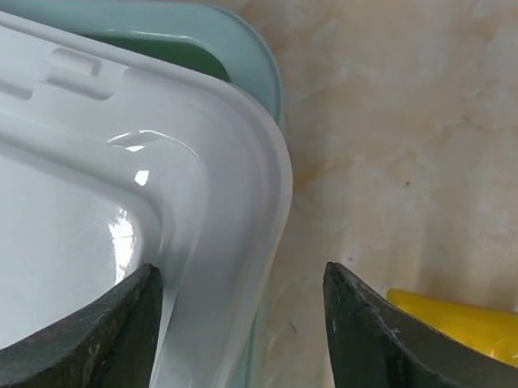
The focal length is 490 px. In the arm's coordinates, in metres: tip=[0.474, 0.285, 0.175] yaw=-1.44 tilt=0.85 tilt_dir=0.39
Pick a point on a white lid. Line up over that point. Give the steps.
White lid: pixel (106, 159)
Spot straight below the gripper: (242, 272)
Error right in the picture ≈ -0.043 m
Error up in the picture ≈ 0.034 m
Picture right, in the arm's axes = (cos(yaw), sin(yaw)) = (cos(-1.44), sin(-1.44)) = (0.130, -0.991)
Picture up, in the arm's axes = (-sin(yaw), cos(yaw)) = (0.991, 0.130)
Move = error right · picture right + error up · picture up = -0.043 · (0.130, -0.991) + 0.034 · (0.991, 0.130) = (0.028, 0.047) m
Target = tip + move = (0.474, 0.285) + (0.028, 0.047) = (0.502, 0.332) m
Distance to move = √(0.028² + 0.047²) = 0.055 m
Lined up to begin with (within 0.02 m)? 0.055 ≥ 0.02, so no
